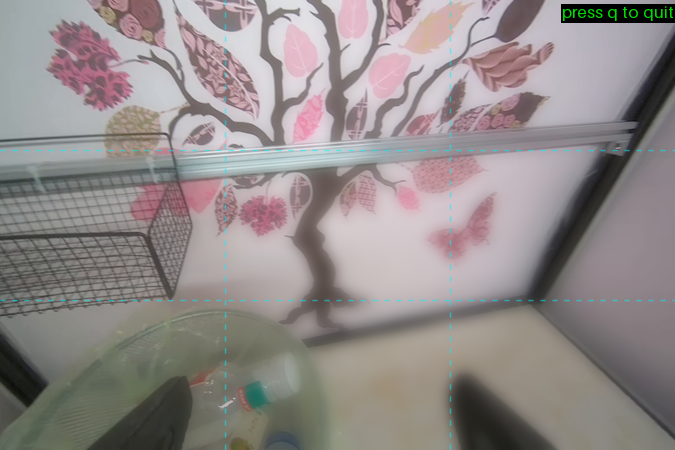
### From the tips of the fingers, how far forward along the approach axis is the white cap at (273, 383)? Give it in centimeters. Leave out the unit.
12.7

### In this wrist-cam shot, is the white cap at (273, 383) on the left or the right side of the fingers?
left

